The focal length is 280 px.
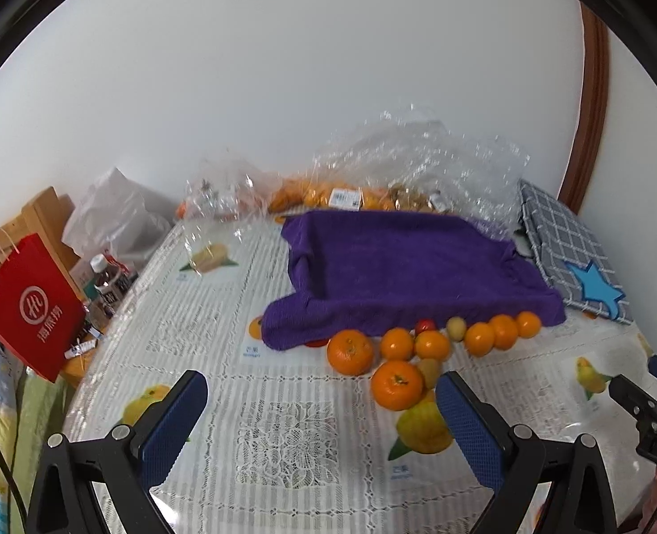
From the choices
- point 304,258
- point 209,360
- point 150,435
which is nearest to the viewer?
point 150,435

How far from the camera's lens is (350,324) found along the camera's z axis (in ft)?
0.854

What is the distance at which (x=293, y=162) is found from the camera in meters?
0.541

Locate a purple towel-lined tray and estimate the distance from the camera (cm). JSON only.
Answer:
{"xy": [398, 262], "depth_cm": 36.4}

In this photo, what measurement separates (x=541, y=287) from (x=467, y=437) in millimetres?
330

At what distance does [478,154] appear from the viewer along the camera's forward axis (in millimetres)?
356

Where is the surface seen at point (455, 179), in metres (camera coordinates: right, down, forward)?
(0.229, -0.163, 0.446)

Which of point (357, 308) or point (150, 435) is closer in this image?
point (150, 435)

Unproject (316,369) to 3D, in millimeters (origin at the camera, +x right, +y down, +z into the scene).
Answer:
(-11, 92, 234)

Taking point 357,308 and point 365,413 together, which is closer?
point 365,413

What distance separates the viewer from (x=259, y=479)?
151 mm

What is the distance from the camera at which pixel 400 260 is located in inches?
14.52

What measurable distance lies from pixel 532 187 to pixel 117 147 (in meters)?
0.952

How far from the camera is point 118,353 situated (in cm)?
23.1

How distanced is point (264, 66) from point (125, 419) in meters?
0.577

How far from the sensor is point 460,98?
44.7cm

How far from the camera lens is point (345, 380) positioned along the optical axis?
8.90 inches

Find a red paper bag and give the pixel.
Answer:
[32, 307]

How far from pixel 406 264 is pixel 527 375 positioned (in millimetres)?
212

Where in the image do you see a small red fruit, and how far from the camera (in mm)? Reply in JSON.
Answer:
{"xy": [426, 327], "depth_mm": 255}
